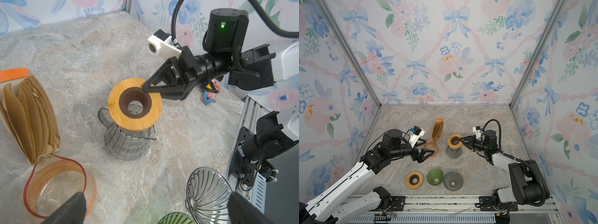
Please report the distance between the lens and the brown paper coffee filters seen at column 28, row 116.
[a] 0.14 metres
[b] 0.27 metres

[b] 0.27 metres

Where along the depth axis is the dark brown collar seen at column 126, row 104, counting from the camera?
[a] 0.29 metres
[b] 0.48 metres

[a] 0.29 metres

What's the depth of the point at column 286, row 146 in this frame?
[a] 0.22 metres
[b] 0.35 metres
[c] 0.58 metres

[b] 0.35 metres

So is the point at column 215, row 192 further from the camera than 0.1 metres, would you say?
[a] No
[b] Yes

[b] Yes

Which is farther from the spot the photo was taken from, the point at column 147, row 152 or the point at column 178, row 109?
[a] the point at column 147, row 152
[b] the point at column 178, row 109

[b] the point at column 178, row 109

